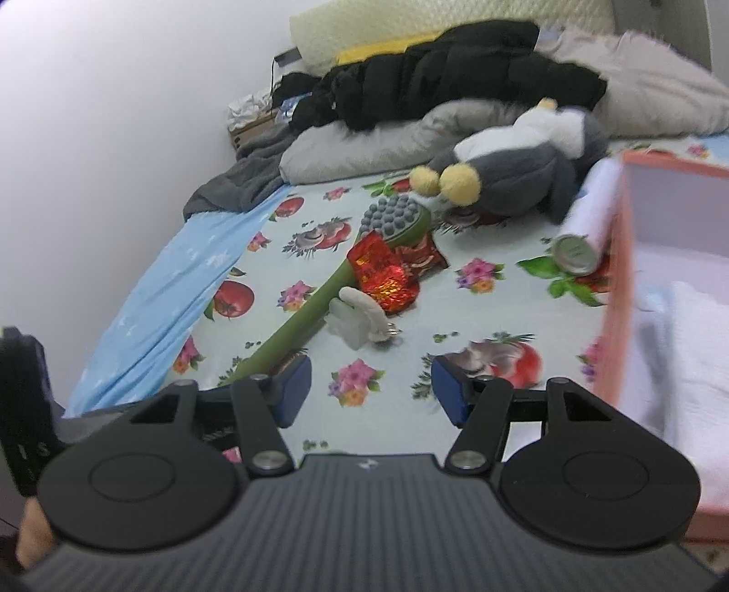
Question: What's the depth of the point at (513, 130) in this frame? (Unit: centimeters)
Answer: 39.5 centimeters

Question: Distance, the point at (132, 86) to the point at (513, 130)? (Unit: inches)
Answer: 63.6 inches

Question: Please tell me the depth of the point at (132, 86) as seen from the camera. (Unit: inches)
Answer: 42.2 inches

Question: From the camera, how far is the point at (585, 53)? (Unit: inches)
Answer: 26.0 inches

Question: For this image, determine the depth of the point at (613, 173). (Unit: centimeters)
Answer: 35.4 centimeters

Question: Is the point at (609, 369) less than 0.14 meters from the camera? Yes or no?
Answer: no

